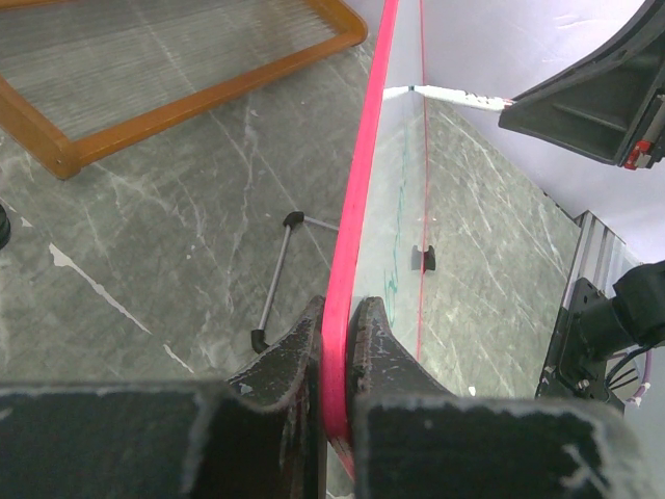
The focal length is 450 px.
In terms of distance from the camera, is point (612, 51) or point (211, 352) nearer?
point (612, 51)

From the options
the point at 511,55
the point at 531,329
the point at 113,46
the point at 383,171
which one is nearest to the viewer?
the point at 383,171

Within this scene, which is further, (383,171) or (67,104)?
(67,104)

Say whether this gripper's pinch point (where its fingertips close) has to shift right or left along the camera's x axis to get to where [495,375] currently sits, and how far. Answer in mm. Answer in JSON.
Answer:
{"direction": "right", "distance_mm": 171}

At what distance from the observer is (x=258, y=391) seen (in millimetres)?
74

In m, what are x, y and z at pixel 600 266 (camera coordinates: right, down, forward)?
(0.429, 0.027, 0.685)

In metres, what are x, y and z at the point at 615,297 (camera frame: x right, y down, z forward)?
(0.340, 0.058, 0.510)

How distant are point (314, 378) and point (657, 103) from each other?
0.274 m

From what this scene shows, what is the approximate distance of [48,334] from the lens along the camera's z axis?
1.039 feet

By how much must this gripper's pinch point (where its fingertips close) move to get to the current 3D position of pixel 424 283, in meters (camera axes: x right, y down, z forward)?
(0.098, 0.019, 0.344)

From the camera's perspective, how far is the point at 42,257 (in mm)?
340

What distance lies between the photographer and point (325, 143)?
54.4 cm

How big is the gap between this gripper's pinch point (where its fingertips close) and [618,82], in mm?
229

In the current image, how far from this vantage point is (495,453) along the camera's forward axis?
0.031 metres

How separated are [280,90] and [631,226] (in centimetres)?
63.5

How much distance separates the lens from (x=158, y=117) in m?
0.434

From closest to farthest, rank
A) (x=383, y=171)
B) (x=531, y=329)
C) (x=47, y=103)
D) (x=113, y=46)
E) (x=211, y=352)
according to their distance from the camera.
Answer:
(x=383, y=171), (x=211, y=352), (x=47, y=103), (x=113, y=46), (x=531, y=329)

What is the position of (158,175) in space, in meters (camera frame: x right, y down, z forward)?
(-0.157, -0.067, 0.418)

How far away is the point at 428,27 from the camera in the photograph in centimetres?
74.3

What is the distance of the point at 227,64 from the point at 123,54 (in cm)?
11.2

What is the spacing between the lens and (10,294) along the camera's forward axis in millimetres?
319

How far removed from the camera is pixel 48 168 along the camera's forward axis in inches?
14.70

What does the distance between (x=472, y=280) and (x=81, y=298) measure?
0.403 meters

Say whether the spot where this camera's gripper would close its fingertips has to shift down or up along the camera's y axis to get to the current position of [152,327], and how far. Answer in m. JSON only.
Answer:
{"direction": "down", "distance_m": 0.041}

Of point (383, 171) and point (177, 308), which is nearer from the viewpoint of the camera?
point (383, 171)

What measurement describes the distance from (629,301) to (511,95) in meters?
0.402

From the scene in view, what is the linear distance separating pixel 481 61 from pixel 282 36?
33.4 centimetres
